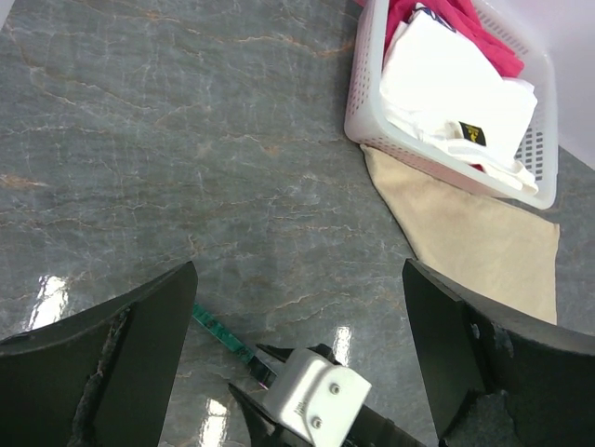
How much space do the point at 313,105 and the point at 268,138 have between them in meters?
0.08

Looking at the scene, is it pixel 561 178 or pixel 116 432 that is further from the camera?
pixel 561 178

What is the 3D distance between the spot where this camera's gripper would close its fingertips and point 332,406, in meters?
0.10

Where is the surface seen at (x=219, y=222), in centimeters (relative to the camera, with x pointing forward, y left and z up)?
(37.9, 8.6, 0.3)

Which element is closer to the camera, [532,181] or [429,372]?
[429,372]

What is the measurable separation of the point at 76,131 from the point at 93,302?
15.2cm

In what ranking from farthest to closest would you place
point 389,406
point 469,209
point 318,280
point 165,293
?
point 469,209 → point 389,406 → point 318,280 → point 165,293

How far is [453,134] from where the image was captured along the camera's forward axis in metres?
0.46

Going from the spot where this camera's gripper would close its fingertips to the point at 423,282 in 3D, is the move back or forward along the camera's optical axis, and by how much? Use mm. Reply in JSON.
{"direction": "back", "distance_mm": 23}

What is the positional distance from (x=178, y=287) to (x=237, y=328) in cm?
26.1

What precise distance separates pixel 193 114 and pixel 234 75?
0.07m

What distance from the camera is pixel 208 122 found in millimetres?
385

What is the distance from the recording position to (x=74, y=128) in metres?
0.32

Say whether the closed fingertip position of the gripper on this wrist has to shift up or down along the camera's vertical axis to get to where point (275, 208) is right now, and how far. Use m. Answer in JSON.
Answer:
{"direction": "up", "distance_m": 0.038}

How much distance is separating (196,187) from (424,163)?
0.28 m

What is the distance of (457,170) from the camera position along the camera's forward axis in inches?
16.60

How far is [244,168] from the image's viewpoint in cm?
39.9

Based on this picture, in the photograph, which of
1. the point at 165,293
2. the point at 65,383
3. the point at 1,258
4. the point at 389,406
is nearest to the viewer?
the point at 65,383

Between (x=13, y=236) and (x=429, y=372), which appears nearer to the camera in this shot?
(x=429, y=372)

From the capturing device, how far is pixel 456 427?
0.325 ft

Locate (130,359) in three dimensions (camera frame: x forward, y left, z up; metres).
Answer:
(0.094, 0.045, -0.035)

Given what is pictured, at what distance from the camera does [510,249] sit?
0.62 metres

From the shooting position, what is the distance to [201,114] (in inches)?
15.07

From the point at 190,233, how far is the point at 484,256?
461 mm

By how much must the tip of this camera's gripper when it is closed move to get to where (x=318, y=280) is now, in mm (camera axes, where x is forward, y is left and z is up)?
(279, -20, -47)

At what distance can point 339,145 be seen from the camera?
46.8 centimetres

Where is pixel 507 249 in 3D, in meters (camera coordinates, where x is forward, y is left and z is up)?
(0.614, -0.347, -0.041)
